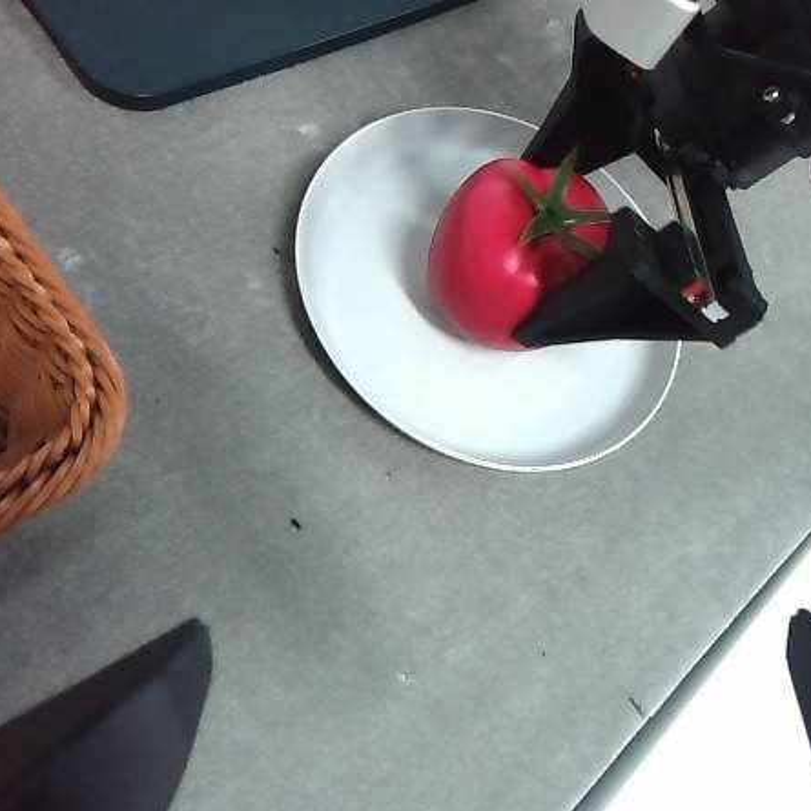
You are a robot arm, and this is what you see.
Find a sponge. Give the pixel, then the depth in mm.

No sponge in this image

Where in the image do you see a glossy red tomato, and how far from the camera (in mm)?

[485, 256], 334 millimetres

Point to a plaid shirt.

No plaid shirt visible

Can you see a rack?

No

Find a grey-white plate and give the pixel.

[363, 294]

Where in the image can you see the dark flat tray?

[217, 37]

